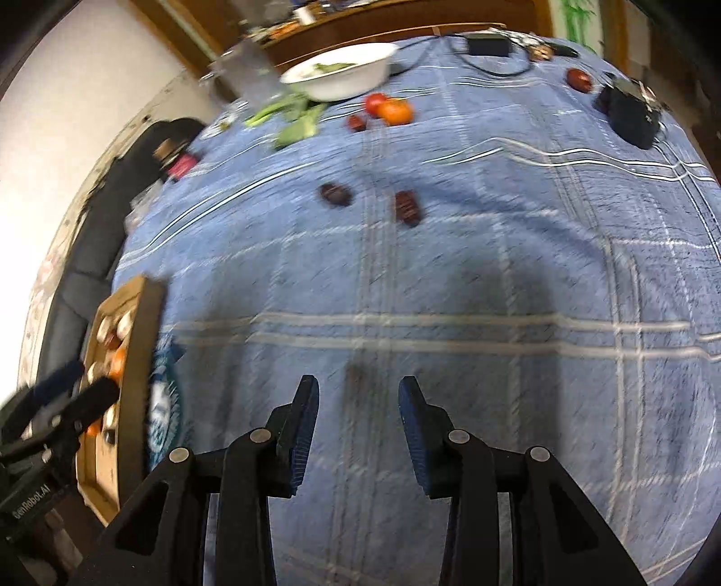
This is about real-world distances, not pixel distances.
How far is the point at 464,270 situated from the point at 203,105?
1.72 meters

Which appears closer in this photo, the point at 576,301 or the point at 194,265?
the point at 576,301

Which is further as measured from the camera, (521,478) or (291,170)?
(291,170)

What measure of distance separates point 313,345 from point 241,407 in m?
0.07

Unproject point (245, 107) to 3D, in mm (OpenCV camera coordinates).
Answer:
(-239, -439, 442)

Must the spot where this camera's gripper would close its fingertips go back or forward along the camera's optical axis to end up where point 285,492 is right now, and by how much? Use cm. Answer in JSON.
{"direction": "back", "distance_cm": 6.6}

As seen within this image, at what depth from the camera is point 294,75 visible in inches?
10.30

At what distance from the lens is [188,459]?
2.42 inches

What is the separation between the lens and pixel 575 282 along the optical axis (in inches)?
4.71

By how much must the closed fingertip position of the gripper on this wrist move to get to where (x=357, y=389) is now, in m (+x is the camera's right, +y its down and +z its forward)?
(-0.001, 0.007, 0.021)

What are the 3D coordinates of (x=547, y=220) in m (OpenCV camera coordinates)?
(0.110, -0.052, 0.126)

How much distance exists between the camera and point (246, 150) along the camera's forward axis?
12.93 inches

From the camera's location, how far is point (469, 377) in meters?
0.13

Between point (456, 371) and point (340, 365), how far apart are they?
6.6 centimetres

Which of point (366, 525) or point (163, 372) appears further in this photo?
point (163, 372)

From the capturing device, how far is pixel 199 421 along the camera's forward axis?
7.24 inches

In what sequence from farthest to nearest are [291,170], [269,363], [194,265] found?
[194,265] > [291,170] > [269,363]

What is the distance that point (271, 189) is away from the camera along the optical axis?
0.23 m

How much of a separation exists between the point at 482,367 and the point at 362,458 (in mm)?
79

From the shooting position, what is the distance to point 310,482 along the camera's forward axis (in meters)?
0.14

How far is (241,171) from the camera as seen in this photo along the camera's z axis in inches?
11.57

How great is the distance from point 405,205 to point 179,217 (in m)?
0.30

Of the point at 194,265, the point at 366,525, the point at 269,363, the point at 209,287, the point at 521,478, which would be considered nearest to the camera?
the point at 521,478

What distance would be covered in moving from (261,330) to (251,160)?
0.25 meters

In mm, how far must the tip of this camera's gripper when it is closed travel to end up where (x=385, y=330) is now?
40

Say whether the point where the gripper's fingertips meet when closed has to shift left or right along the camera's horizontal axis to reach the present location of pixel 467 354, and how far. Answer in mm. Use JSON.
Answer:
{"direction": "right", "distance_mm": 56}

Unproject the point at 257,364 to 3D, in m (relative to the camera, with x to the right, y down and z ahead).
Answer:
(-0.068, 0.037, 0.180)
